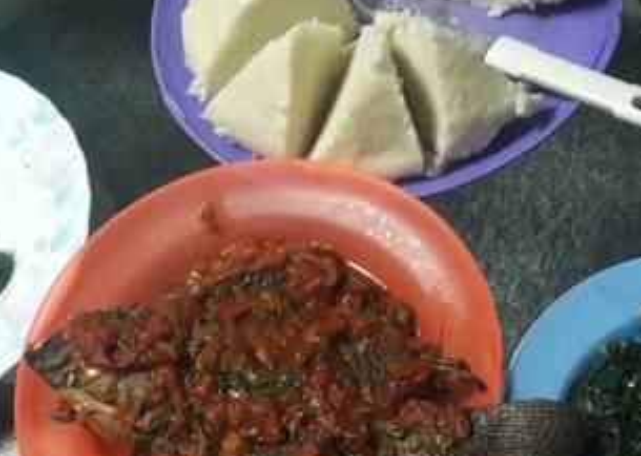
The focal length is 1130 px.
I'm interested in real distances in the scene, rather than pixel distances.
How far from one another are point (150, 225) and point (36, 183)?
0.38 feet

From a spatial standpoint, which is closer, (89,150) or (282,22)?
(282,22)

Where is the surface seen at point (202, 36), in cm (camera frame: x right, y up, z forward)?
(-9, 15, 87)

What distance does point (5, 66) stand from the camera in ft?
3.62

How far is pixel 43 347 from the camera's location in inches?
30.4

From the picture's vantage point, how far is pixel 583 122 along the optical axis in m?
1.19

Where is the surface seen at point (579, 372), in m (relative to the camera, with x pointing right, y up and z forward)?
(0.18, -0.10, 0.80)

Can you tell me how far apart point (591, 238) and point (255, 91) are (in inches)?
19.6

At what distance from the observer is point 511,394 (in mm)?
788

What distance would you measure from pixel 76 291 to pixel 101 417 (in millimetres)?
98

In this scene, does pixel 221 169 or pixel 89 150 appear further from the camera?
pixel 89 150

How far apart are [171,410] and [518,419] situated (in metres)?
0.23

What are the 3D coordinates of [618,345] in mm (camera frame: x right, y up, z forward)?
(212, -83, 809)

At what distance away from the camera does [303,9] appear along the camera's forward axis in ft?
2.87

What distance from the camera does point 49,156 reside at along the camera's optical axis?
89cm

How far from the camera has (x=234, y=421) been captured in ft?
2.57

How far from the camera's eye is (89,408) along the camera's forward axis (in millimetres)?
768

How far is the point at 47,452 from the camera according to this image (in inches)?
30.3

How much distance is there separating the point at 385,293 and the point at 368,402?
8 centimetres

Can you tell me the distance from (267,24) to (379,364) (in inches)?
10.9
